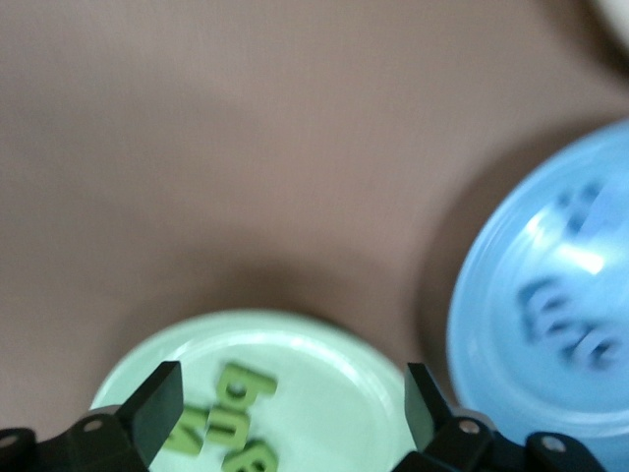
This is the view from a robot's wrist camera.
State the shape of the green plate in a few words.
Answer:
Round, like a circle
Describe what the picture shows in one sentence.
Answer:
Two black gripper fingers are at the bottom of the view, near a pale green plate holding green letters and a blue plate holding blue pieces, on a plain brownish surface.
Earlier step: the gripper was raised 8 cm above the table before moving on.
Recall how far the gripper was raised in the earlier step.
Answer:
8 cm
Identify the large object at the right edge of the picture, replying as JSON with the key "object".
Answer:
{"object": "blue plate"}
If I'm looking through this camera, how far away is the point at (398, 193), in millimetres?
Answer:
About 201 mm.
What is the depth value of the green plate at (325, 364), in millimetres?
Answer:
About 213 mm.
